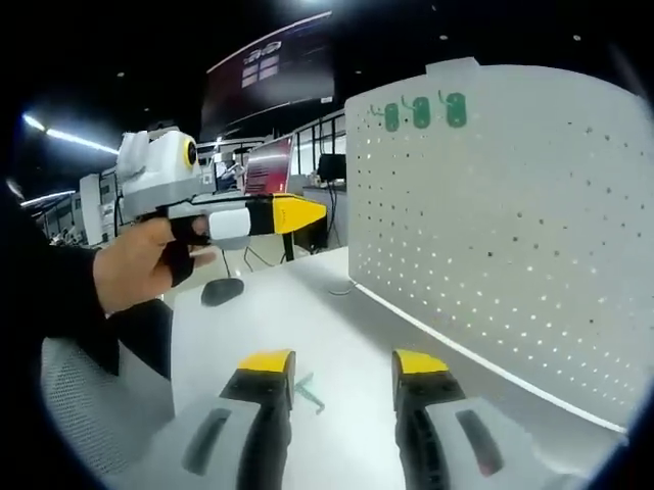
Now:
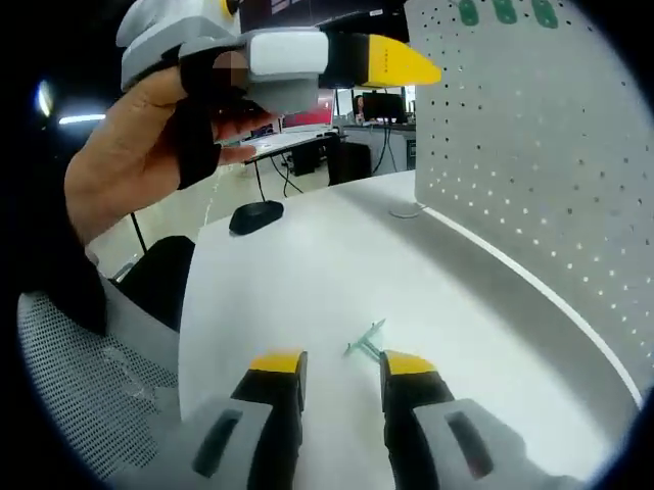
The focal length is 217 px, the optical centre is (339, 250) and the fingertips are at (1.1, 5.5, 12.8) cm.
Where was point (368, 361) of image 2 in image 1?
[304, 400]
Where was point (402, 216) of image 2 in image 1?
[337, 293]
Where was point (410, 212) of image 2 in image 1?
[344, 289]
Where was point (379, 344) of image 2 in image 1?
[311, 390]
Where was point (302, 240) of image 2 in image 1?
[259, 311]
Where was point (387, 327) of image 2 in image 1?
[317, 378]
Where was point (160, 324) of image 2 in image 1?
[155, 371]
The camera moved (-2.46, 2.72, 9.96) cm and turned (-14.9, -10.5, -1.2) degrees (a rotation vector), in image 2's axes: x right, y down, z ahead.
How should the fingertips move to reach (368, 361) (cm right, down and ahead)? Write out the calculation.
Same point in image 1: (304, 400)
Lens distortion: too large to triangulate
Depth by eye ~ 14.9 cm
Right of the camera ~ 2.2 cm
Down from the camera ~ 8.5 cm
Offset = (right, down, depth) - fingertips = (2.2, 8.5, 14.9) - (1.1, 5.5, 12.8) = (1.1, 3.0, 2.1) cm
Between the fingers? no
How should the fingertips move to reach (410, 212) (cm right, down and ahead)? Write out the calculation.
Same point in image 1: (344, 289)
Lens distortion: too large to triangulate
Depth by eye ~ 33.2 cm
Right of the camera ~ 11.3 cm
Down from the camera ~ -6.1 cm
Offset = (right, down, depth) - fingertips = (11.3, -6.1, 33.2) - (1.1, 5.5, 12.8) = (10.2, -11.6, 20.4) cm
Between the fingers? no
